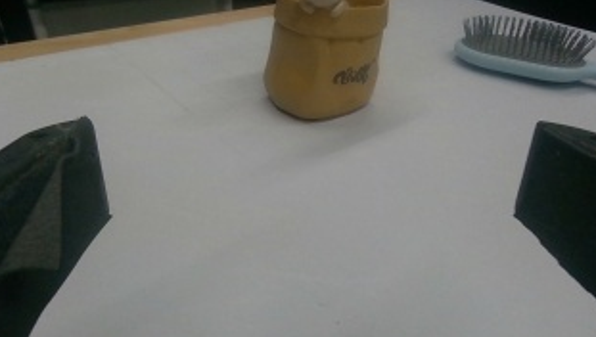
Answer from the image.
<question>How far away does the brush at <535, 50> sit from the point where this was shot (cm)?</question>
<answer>around 38.9 cm</answer>
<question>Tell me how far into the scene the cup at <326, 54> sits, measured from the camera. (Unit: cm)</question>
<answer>around 26.7 cm</answer>
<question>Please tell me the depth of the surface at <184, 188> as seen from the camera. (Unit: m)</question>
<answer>around 0.226 m</answer>
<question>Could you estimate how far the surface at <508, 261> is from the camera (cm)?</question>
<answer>around 20.2 cm</answer>
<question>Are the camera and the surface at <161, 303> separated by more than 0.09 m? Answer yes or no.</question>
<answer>yes</answer>
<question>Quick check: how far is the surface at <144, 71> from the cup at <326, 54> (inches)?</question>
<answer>around 6.5 in</answer>
